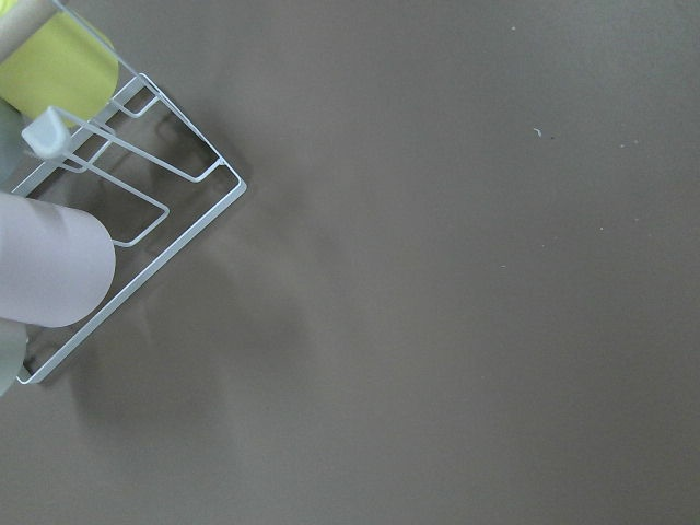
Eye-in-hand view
(1) What is the depth value of the surface at (376, 189) in millimeters? Roughly is fine.
Solution: Its depth is about 389 mm.
(2) Compute the depth of the surface at (424, 353) in camera coordinates. (Unit: millimeters) Roughly is fine.
Solution: 367 mm, roughly.
(3) How far does the surface at (140, 506) lie from the point of view of this shot in millimeters? Roughly is fine.
Solution: About 374 mm from the camera.
(4) Camera distance of the surface at (597, 51) in millimeters? Roughly is fine.
Solution: Estimated at 385 mm.
(5) I'd like to know the distance between the surface at (376, 189) and the surface at (140, 506). (Unit: millimeters) Roughly is fine.
Solution: Around 294 mm.
(6) Along the viewing direction, how far away is the surface at (190, 360) in millimeters? Roughly is fine.
Solution: Around 387 mm.
(7) Guess how far the surface at (315, 417) is from the lens. (Unit: millimeters) Roughly is fine.
Solution: Roughly 369 mm.
